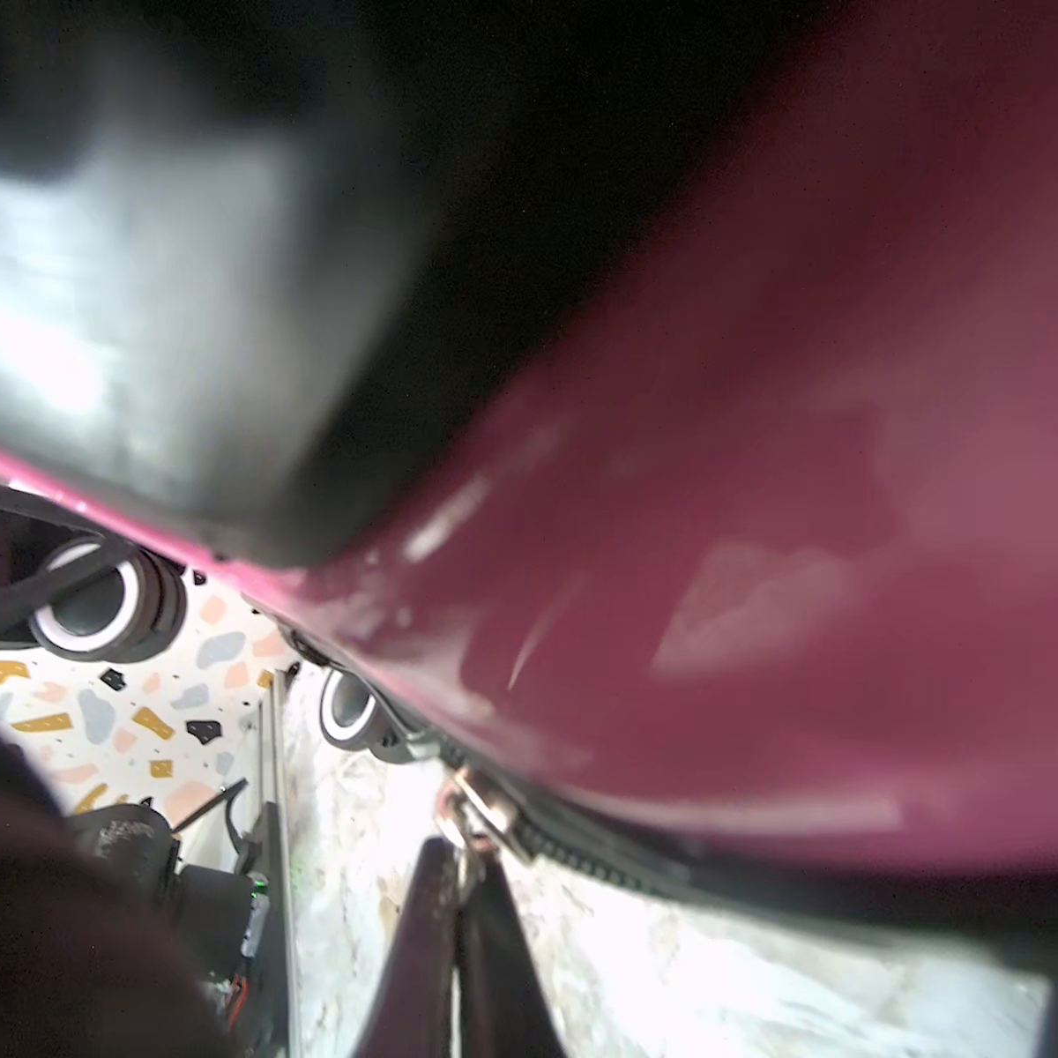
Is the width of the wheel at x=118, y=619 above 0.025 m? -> Yes.
